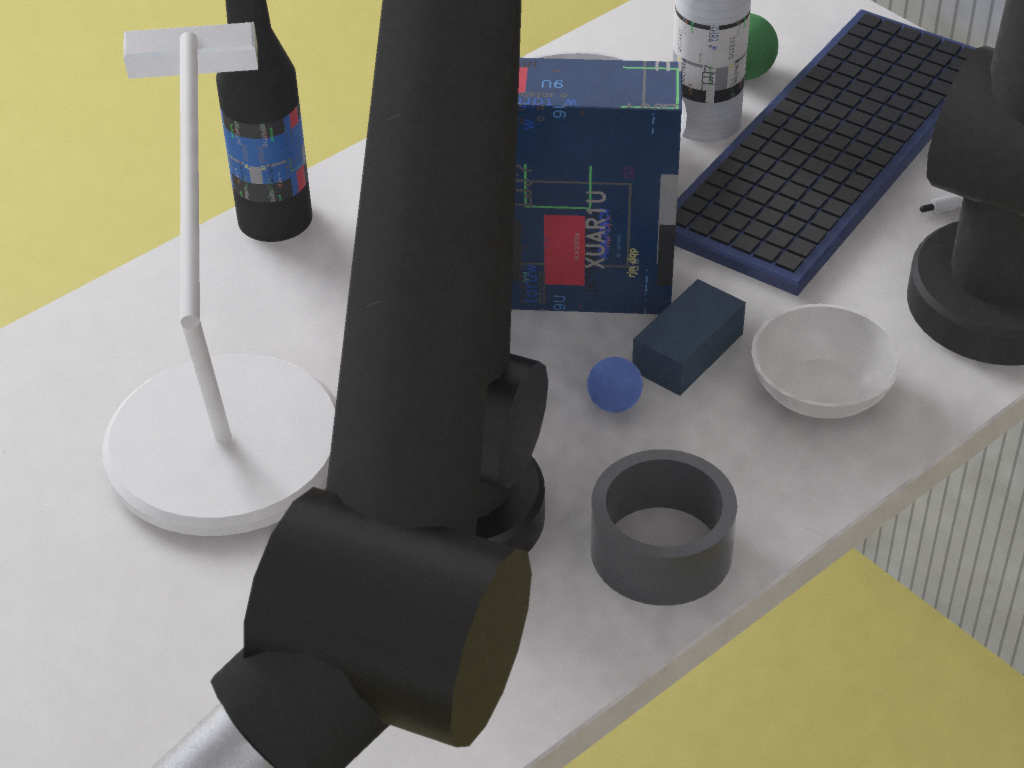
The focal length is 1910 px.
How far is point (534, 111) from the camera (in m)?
1.32
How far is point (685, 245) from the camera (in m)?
1.49
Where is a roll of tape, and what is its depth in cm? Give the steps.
Pixel: (670, 490)
Edges: (664, 449), (664, 605)
Apparent span = 605 - 449 = 156 px
Actual span: about 10.5 cm
Distance from the camera = focal length * actual span / apparent span = 1910 * 10.5 / 156 = 128.6 cm
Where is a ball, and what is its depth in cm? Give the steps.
Pixel: (614, 384)
Edges: (587, 385), (642, 385)
Apparent span = 642 - 587 = 55 px
Actual span: about 3.9 cm
Distance from the camera = focal length * actual span / apparent span = 1910 * 3.9 / 55 = 135.4 cm
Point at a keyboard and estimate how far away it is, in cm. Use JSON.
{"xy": [821, 152], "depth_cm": 155.2}
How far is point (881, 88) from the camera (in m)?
1.62
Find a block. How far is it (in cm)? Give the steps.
Pixel: (688, 336)
Edges: (646, 377), (729, 295)
Apparent span = sqrt((729 - 646)^2 + (377 - 295)^2) = 117 px
Actual span: about 8.9 cm
Distance from the camera = focal length * actual span / apparent span = 1910 * 8.9 / 117 = 145.3 cm
